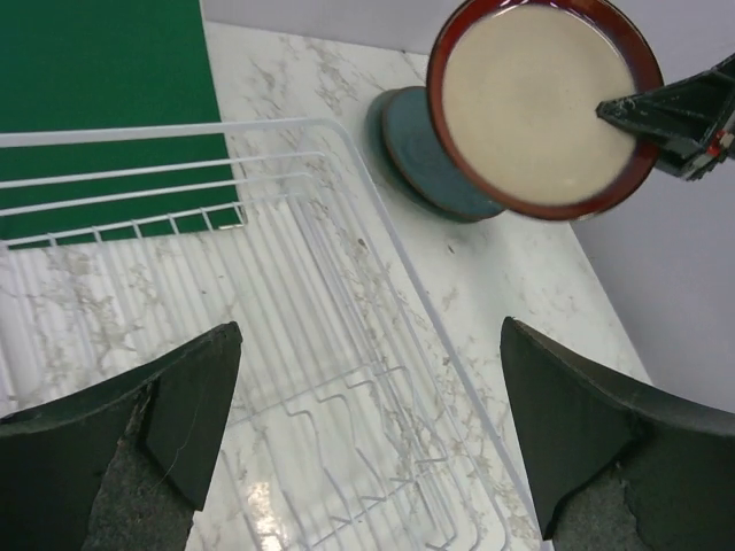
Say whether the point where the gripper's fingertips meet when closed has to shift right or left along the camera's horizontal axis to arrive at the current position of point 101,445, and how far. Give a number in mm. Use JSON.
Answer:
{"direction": "left", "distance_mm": 45}

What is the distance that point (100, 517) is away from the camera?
0.076 m

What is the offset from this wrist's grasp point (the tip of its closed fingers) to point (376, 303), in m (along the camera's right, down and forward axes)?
(0.004, 0.010, 0.337)

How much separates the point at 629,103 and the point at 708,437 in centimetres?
38.2

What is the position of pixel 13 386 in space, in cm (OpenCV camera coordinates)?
(-25.4, 7.7, 31.3)

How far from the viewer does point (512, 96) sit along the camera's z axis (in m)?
0.368

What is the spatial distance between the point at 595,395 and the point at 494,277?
1.727 feet

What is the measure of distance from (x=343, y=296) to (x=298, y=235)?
0.081 meters

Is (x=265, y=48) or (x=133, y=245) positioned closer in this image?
(x=133, y=245)

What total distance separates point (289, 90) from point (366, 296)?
281 millimetres

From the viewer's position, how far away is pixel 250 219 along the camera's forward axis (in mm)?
457

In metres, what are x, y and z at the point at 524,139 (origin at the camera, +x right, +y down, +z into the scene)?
(0.122, -0.112, 0.365)

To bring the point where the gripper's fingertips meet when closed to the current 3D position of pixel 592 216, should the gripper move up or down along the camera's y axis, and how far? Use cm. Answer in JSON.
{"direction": "up", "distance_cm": 6.7}

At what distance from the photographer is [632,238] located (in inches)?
28.74

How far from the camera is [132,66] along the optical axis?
410 mm

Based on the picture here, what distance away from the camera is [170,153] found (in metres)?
0.420

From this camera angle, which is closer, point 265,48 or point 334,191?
point 334,191

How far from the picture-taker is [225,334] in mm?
135

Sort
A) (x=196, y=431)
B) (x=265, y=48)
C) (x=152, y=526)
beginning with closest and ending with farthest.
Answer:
(x=152, y=526) → (x=196, y=431) → (x=265, y=48)

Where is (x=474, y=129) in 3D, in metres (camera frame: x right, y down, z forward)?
(0.081, -0.119, 0.359)

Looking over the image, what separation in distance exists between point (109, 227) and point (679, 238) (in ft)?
2.454

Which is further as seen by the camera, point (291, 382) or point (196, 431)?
point (291, 382)

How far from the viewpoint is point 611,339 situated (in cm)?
66.3

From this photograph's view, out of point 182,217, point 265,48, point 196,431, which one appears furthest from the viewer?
point 265,48

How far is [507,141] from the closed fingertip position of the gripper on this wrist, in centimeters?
27.2

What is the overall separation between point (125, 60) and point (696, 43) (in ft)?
2.355

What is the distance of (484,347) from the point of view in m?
0.537
